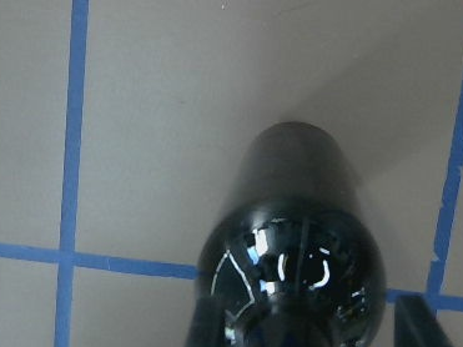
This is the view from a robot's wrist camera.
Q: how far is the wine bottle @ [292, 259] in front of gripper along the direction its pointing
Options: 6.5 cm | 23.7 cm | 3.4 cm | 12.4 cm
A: 3.4 cm
